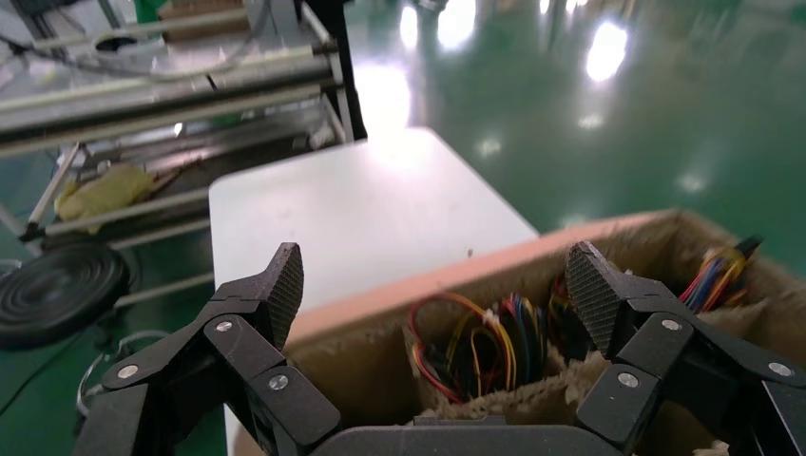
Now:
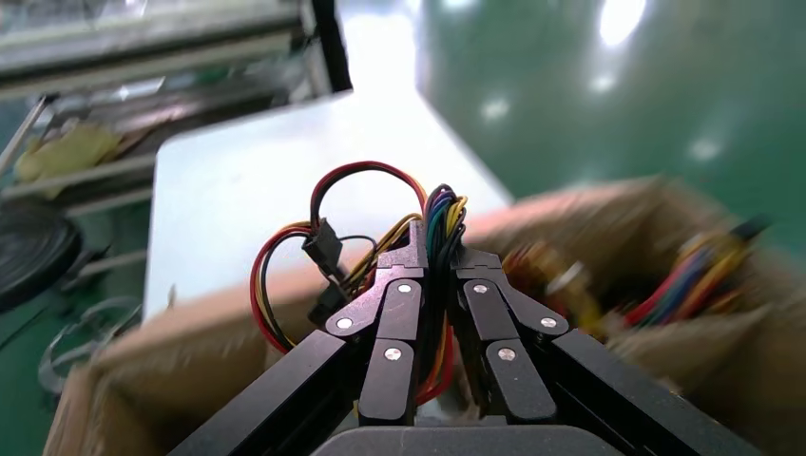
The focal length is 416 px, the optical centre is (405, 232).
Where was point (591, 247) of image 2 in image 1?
[632, 260]
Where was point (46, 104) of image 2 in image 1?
[80, 148]
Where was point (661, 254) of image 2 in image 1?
[685, 263]
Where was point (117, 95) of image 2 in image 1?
[141, 139]
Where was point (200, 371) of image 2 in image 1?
[353, 358]
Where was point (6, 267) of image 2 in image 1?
[62, 299]
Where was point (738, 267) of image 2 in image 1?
[742, 273]
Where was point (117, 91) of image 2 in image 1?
[140, 135]
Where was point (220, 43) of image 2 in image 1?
[256, 92]
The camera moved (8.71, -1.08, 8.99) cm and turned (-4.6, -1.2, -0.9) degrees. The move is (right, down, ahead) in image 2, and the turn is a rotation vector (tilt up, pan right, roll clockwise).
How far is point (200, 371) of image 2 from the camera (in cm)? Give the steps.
Same point in image 1: (353, 358)
Lens distortion: small
Corrected for the turn = (353, 358) rotated by (4.6, 1.2, 0.9) degrees = (361, 321)
Parallax in x = 361 - 200 = 161 px
Pixels from centre = 361 - 405 = -44 px
Depth = (focal length * move right - pixels from centre * move ahead) / parallax = (416 * 8.71 - (-44) * 8.99) / 161 = (3623.36 - (-395.56)) / 161 = 4018.92 / 161 = 25.0 cm
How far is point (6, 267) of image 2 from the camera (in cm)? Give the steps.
Same point in image 1: (62, 299)
Lens distortion: small
Corrected for the turn = (62, 299) rotated by (4.6, 1.2, 0.9) degrees = (79, 259)
Parallax in x = 79 - 6 = 73 px
Pixels from centre = 79 - 405 = -326 px
Depth = (focal length * move right - pixels from centre * move ahead) / parallax = (416 * 8.71 - (-326) * 8.99) / 73 = (3623.36 - (-2930.74)) / 73 = 6554.1 / 73 = 89.8 cm
